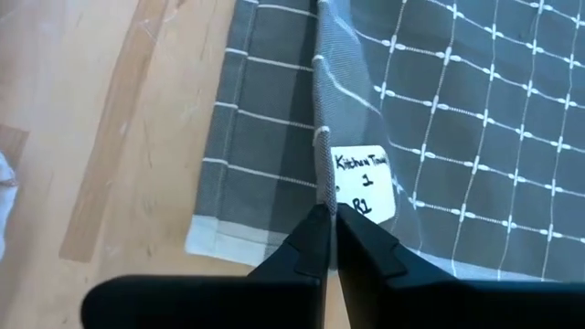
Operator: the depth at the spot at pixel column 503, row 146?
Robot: 19.6 cm.
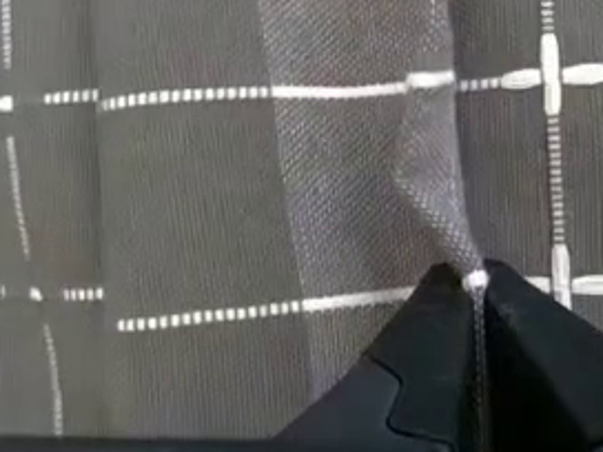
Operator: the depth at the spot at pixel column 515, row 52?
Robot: 11.0 cm.
